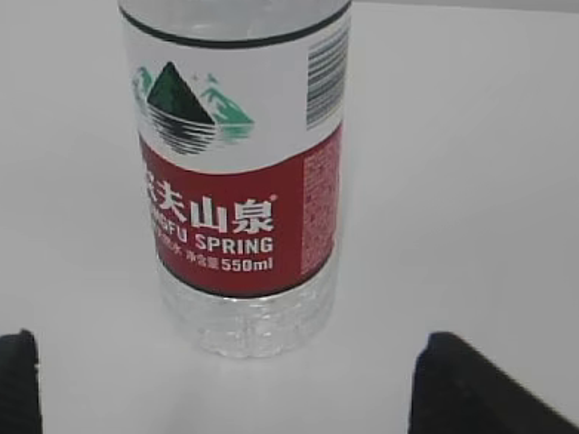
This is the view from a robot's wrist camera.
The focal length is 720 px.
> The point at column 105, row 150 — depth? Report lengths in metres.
0.346 metres.
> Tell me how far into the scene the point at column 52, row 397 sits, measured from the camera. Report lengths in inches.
9.4 inches.
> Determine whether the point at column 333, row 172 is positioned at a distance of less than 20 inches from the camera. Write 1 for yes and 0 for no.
1
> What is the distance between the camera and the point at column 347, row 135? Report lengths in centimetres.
36.0 centimetres.
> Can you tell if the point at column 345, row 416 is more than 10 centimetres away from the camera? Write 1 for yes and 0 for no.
1
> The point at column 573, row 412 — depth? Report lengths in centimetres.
24.4 centimetres.
